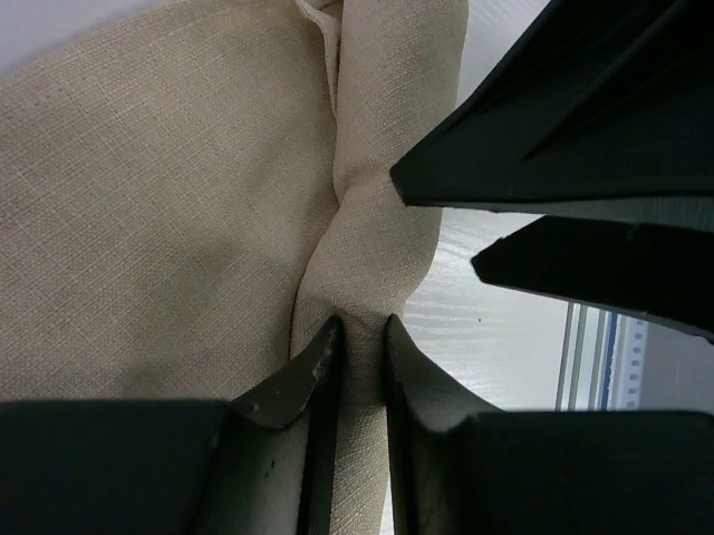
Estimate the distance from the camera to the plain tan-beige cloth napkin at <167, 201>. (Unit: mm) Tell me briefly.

About 122 mm from the camera.

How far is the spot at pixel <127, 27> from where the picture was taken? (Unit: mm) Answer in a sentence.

I'd say 113 mm.

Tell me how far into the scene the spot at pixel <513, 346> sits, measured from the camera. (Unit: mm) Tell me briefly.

Roughly 239 mm from the viewpoint.

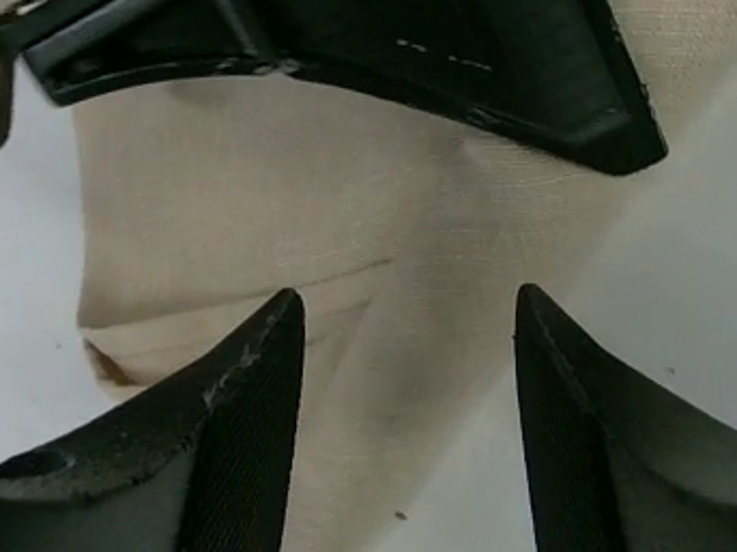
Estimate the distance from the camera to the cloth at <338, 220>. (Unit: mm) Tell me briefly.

About 247 mm from the camera.

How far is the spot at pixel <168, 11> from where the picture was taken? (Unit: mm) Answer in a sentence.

I'd say 152 mm.

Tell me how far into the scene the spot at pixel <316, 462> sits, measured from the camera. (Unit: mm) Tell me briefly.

Roughly 246 mm from the viewpoint.

